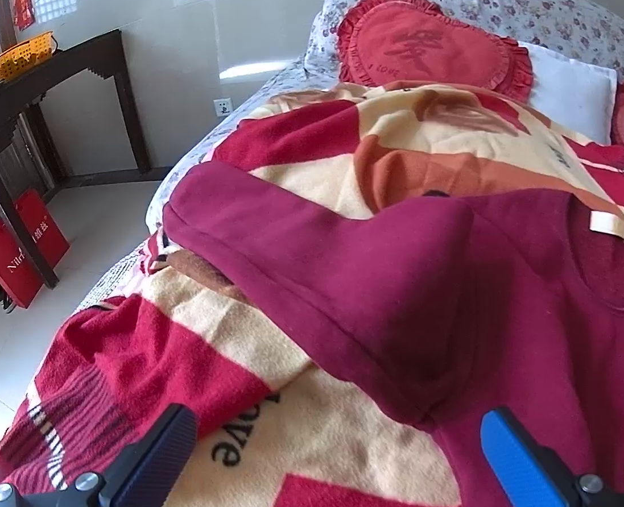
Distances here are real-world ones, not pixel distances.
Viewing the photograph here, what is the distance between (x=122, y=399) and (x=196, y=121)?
1520mm

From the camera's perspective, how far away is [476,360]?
0.19 m

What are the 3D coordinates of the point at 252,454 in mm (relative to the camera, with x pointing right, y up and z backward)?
(-35, -110, -168)

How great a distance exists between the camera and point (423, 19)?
647mm

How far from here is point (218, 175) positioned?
342 millimetres

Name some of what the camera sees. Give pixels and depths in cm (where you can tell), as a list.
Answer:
- side table [38, 84]
- blanket [351, 487]: 15.7 cm

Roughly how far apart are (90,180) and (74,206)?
9.57 inches

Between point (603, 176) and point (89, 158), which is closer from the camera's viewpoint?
point (603, 176)

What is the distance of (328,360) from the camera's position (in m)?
0.15

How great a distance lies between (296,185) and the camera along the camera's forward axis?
326mm

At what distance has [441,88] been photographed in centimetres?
39.2

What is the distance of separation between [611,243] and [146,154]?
1.84 metres

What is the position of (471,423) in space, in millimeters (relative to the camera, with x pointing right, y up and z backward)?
(89, -93, -163)

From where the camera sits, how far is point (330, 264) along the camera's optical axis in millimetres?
210

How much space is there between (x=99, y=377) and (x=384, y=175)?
0.901 ft

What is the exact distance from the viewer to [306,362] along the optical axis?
0.653 feet

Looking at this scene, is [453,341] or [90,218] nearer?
[453,341]
